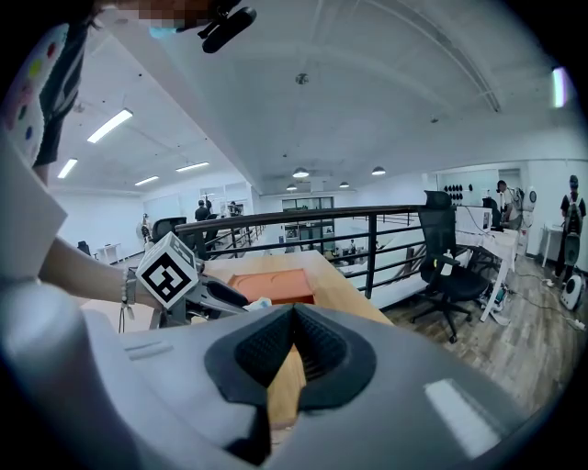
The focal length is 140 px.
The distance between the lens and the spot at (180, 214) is 490 centimeters.
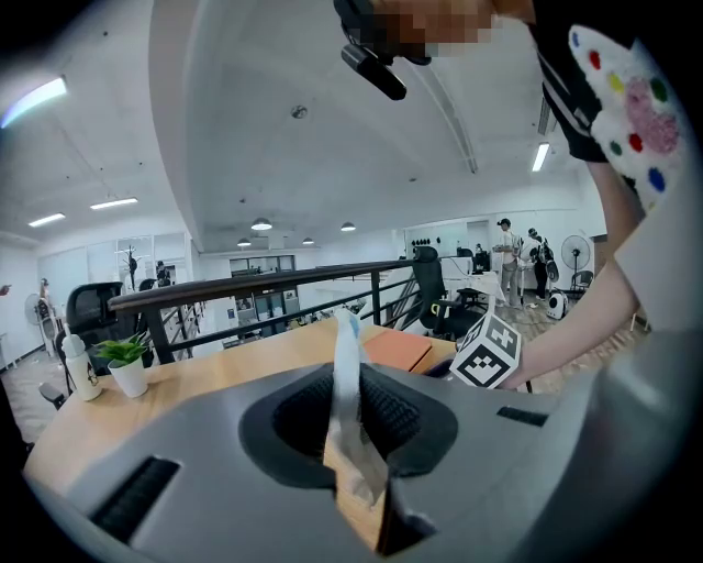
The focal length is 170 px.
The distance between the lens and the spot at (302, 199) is 530 centimeters.
